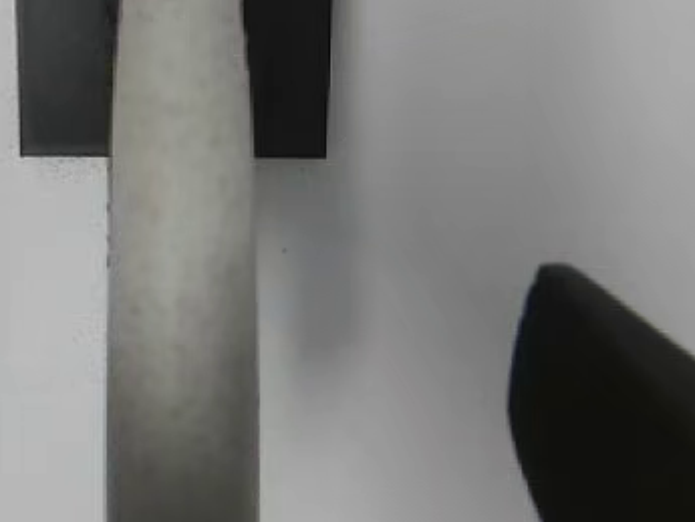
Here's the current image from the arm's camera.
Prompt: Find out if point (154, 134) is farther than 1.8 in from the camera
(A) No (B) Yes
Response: B

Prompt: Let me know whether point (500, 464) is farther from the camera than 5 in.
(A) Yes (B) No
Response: A

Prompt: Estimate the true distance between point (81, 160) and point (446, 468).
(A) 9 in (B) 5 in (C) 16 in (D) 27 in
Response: B

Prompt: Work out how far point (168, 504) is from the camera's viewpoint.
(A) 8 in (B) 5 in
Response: B

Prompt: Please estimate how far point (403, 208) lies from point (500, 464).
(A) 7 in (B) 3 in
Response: B

